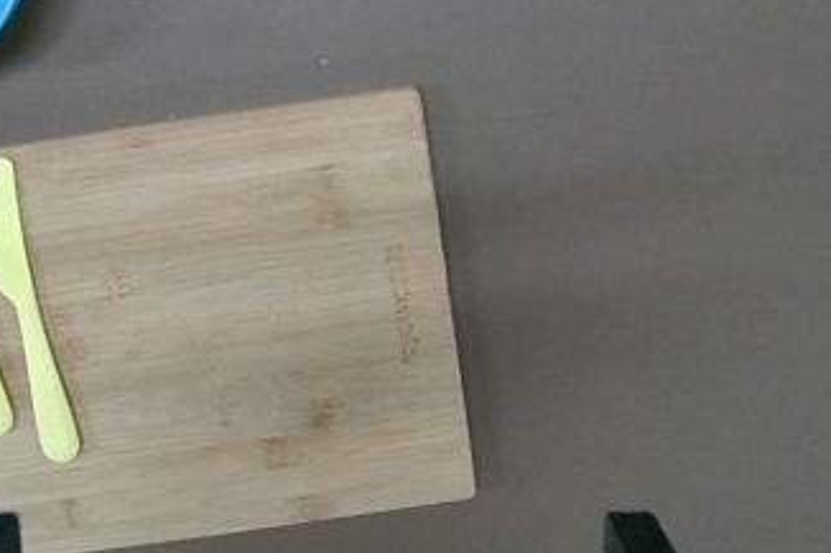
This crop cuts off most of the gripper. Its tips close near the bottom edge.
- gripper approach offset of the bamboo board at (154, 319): 37.8 cm
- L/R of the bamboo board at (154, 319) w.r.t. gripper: left
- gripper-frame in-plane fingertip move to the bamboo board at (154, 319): left 11.4 cm / down 5.9 cm
